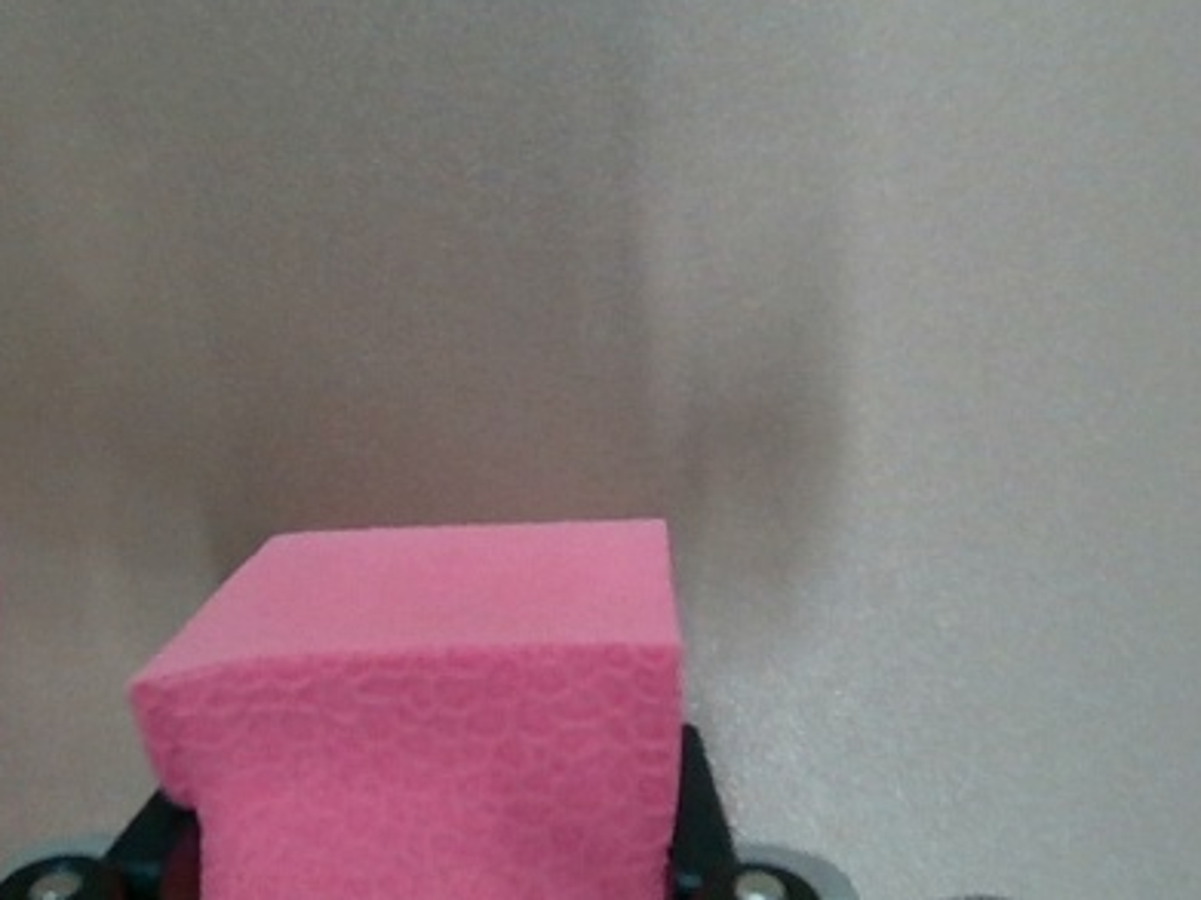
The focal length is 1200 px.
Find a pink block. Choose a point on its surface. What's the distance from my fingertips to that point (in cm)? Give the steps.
Where the fingertips would meet: at (450, 822), depth ~ 16.4 cm
Pink block: at (416, 726), depth ~ 11.9 cm
Ahead = object depth - fingertip depth = 11.9 - 16.4 = -4.5 cm
Right of the fingertips ~ -0.1 cm
Down from the fingertips ~ -2.7 cm
Distance = sqrt(ahead**2 + right**2 + down**2) = sqrt((-4.5)**2 + (-0.1)**2 + (-2.7)**2) = 5.2 cm
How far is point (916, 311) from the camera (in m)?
0.174
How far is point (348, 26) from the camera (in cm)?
17.4
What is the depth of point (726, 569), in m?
0.179
